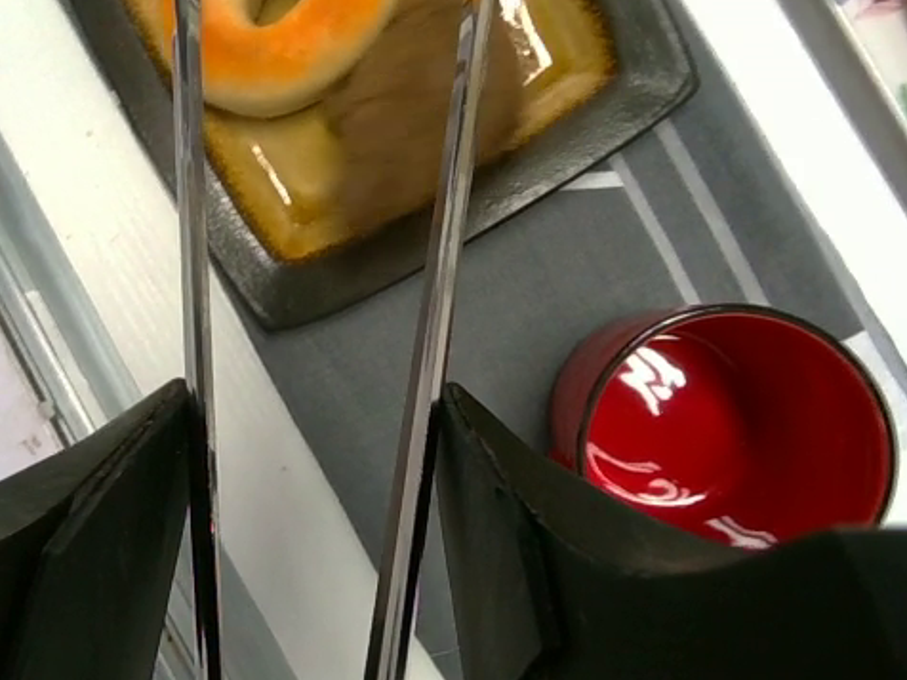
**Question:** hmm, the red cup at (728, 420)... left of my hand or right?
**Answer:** Right

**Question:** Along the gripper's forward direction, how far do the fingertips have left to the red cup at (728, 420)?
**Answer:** 2.8 in

